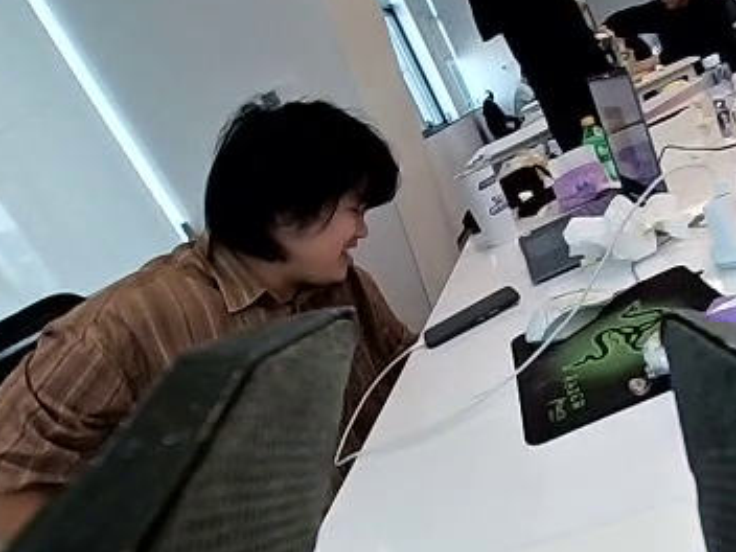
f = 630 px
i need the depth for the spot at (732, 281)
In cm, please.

62.8 cm

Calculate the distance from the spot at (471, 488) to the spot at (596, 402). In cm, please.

13.9 cm

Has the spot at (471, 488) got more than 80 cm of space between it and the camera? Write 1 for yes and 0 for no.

0

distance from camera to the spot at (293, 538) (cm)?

8.2 cm

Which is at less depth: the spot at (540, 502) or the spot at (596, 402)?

The spot at (540, 502)

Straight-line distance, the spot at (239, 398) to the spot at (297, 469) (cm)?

1.7 cm

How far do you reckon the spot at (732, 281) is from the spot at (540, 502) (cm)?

35.3 cm

